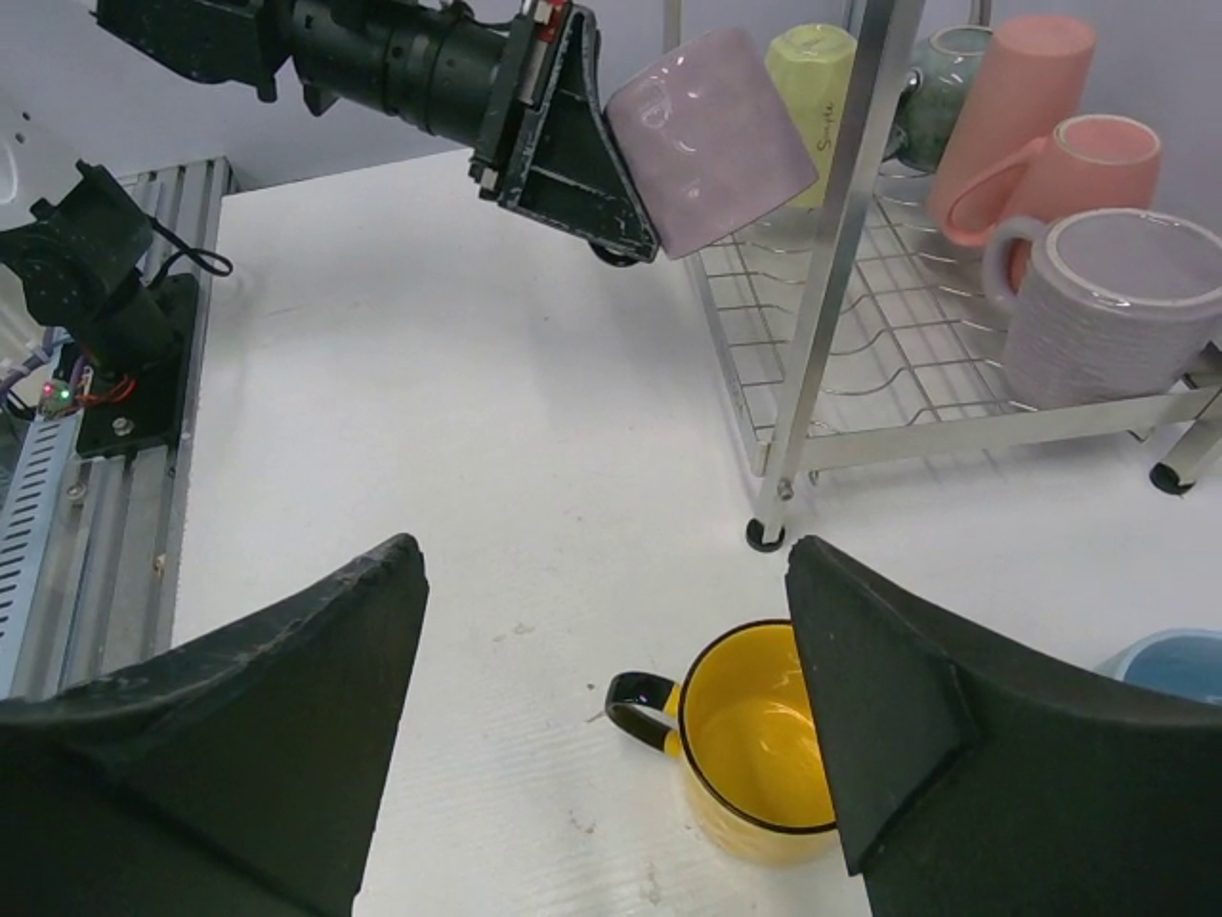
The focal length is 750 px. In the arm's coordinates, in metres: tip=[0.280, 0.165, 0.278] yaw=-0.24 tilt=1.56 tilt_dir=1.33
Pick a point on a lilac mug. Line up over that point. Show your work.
Lilac mug: pixel (1114, 310)
Going straight down, the gripper lands at: (641, 847)
Error right in the image ≈ 0.249 m
Error up in the image ≈ 0.216 m
Image right, in the arm's axes = (cos(yaw), sin(yaw)) = (cos(-0.24), sin(-0.24)) = (0.971, -0.238)
Image up, in the arm's axes = (-sin(yaw), cos(yaw)) = (0.238, 0.971)
Move = error right * image right + error up * image up = 0.249 * (0.971, -0.238) + 0.216 * (0.238, 0.971) = (0.293, 0.150) m
Target = tip + move = (0.280, 0.165) + (0.293, 0.150) = (0.573, 0.315) m
Distance to move = sqrt(0.293^2 + 0.150^2) = 0.329 m
Lined up before the move (within 0.02 m)? 0.329 >= 0.02, so no
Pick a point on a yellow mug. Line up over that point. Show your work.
Yellow mug: pixel (745, 740)
Going straight down, the gripper lands at: (641, 847)
Error right in the image ≈ 0.054 m
Error up in the image ≈ 0.048 m
Image right, in the arm's axes = (cos(yaw), sin(yaw)) = (cos(-0.24), sin(-0.24)) = (0.971, -0.238)
Image up, in the arm's axes = (-sin(yaw), cos(yaw)) = (0.238, 0.971)
Move = error right * image right + error up * image up = 0.054 * (0.971, -0.238) + 0.048 * (0.238, 0.971) = (0.064, 0.034) m
Target = tip + move = (0.280, 0.165) + (0.064, 0.034) = (0.344, 0.199) m
Distance to move = sqrt(0.064^2 + 0.034^2) = 0.072 m
Lined up before the move (within 0.02 m)? 0.072 >= 0.02, so no
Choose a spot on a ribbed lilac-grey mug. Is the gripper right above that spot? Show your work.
Ribbed lilac-grey mug: pixel (701, 125)
Going straight down, the gripper lands at: (641, 847)
Error right in the image ≈ 0.040 m
Error up in the image ≈ 0.268 m
Image right, in the arm's axes = (cos(yaw), sin(yaw)) = (cos(-0.24), sin(-0.24)) = (0.971, -0.238)
Image up, in the arm's axes = (-sin(yaw), cos(yaw)) = (0.238, 0.971)
Move = error right * image right + error up * image up = 0.040 * (0.971, -0.238) + 0.268 * (0.238, 0.971) = (0.103, 0.251) m
Target = tip + move = (0.280, 0.165) + (0.103, 0.251) = (0.383, 0.416) m
Distance to move = sqrt(0.103^2 + 0.251^2) = 0.271 m
Lined up (within 0.02 m)? 0.271 >= 0.02, so no
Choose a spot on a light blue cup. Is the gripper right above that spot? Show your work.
Light blue cup: pixel (1177, 663)
Going straight down, the gripper lands at: (641, 847)
Error right in the image ≈ 0.239 m
Error up in the image ≈ 0.055 m
Image right, in the arm's axes = (cos(yaw), sin(yaw)) = (cos(-0.24), sin(-0.24)) = (0.971, -0.238)
Image up, in the arm's axes = (-sin(yaw), cos(yaw)) = (0.238, 0.971)
Move = error right * image right + error up * image up = 0.239 * (0.971, -0.238) + 0.055 * (0.238, 0.971) = (0.245, -0.003) m
Target = tip + move = (0.280, 0.165) + (0.245, -0.003) = (0.525, 0.162) m
Distance to move = sqrt(0.245^2 + (-0.003)^2) = 0.245 m
Lined up (within 0.02 m)? 0.245 >= 0.02, so no
